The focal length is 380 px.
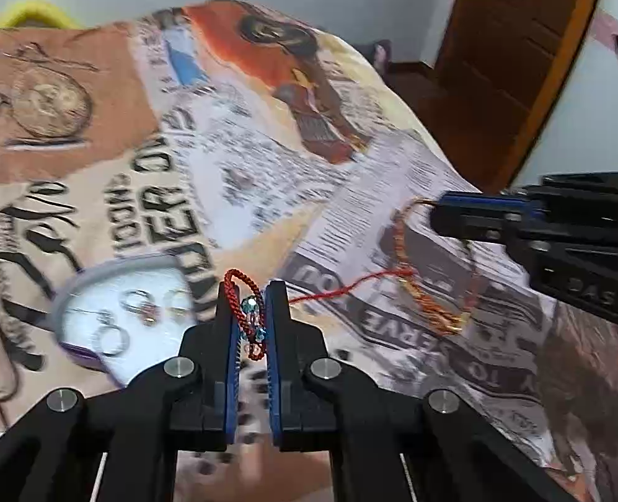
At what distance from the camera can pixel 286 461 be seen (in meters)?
0.175

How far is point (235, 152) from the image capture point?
36.9cm

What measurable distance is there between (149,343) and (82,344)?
1.75 inches

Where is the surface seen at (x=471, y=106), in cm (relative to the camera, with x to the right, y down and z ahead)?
(92.5, -75.9, 186.9)

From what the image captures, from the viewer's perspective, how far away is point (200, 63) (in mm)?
591

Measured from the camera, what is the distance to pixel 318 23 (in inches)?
59.66

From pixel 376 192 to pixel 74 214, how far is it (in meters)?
0.280

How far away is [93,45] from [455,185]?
2.055 ft

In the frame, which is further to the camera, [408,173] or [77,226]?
[408,173]

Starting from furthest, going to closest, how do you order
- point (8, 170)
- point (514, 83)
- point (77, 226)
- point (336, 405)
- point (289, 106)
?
point (514, 83), point (289, 106), point (8, 170), point (77, 226), point (336, 405)

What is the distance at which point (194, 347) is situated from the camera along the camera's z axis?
0.295 ft

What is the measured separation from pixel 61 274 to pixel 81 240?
34mm

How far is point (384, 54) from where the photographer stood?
1484 millimetres

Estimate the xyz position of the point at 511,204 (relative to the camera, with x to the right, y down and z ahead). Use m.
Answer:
(0.102, -0.020, 0.172)

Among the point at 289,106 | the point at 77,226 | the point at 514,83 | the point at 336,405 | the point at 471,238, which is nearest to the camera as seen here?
the point at 336,405

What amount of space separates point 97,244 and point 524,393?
0.326 metres

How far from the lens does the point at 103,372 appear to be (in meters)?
0.215

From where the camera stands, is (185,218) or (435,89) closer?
(185,218)

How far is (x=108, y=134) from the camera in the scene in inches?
17.51

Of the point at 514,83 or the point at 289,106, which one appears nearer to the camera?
the point at 289,106

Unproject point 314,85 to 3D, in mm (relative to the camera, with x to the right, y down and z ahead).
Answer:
(14, -271, 588)

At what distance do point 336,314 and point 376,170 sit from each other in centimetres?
19.5

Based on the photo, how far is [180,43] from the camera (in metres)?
0.602
